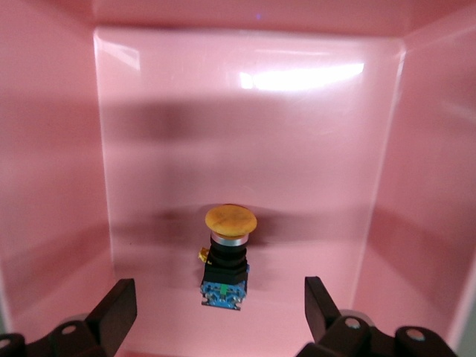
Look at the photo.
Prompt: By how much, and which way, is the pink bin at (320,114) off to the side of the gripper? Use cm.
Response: 7.1 cm right

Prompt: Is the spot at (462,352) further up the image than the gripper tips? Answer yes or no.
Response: no

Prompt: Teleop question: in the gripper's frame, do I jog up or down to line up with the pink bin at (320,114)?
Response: up

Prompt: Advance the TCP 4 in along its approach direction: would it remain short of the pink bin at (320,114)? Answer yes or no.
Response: no

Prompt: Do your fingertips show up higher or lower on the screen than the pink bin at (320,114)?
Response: lower

